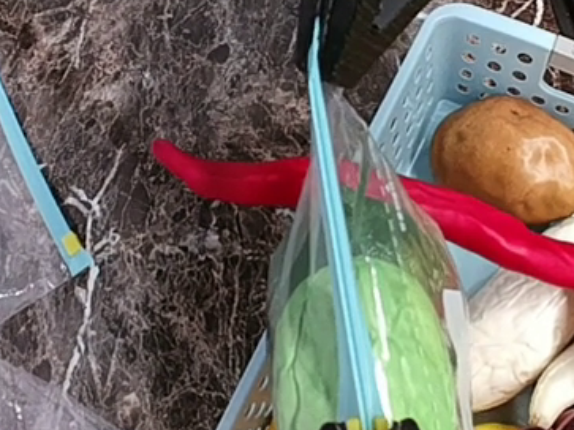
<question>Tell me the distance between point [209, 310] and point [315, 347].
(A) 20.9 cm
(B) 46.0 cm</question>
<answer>(A) 20.9 cm</answer>
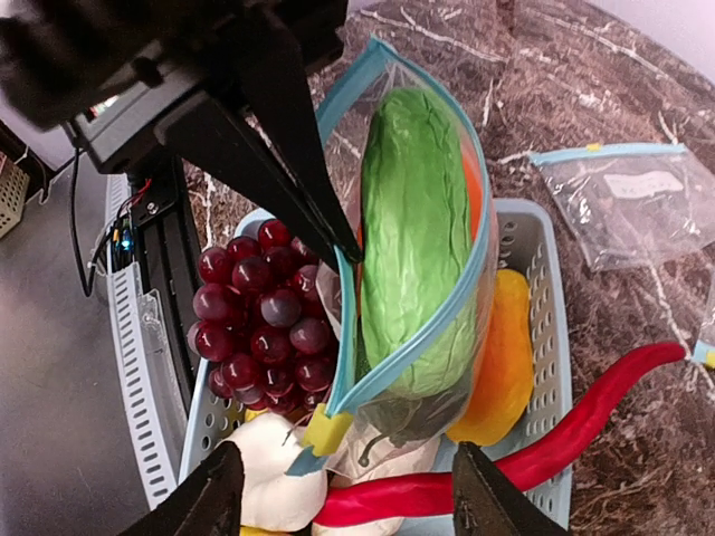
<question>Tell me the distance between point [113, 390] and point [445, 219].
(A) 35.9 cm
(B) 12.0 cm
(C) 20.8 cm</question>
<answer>(A) 35.9 cm</answer>
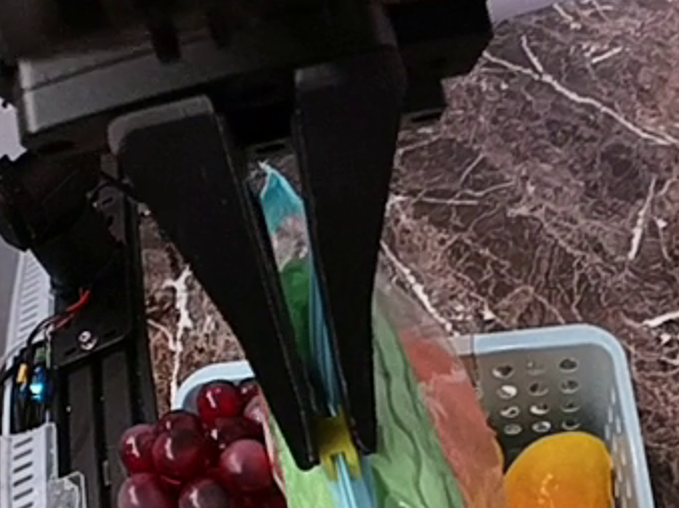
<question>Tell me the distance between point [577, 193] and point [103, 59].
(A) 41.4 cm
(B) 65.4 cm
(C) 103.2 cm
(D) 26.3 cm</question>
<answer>(A) 41.4 cm</answer>
